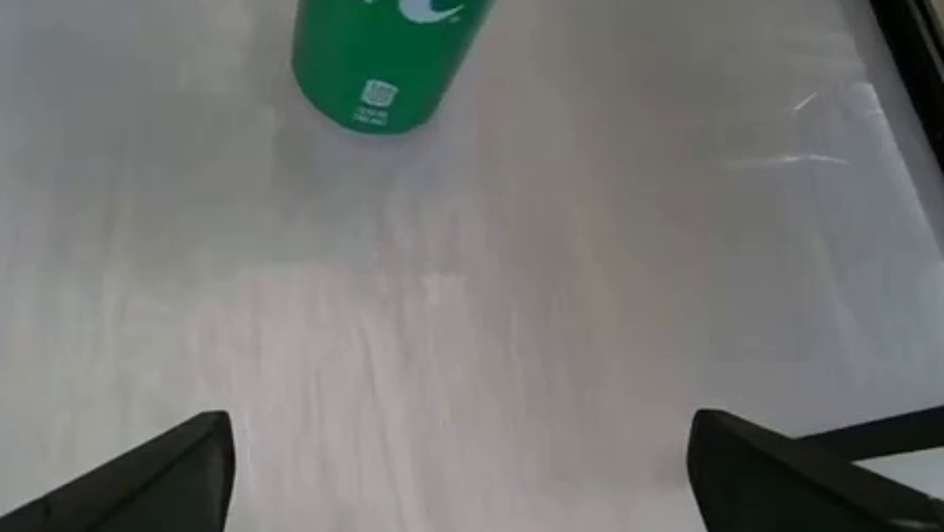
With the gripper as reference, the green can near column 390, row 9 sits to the left.
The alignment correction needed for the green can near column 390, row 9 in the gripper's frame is 1.5 centimetres left and 7.5 centimetres up.
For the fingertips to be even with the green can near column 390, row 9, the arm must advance 14.0 centimetres.
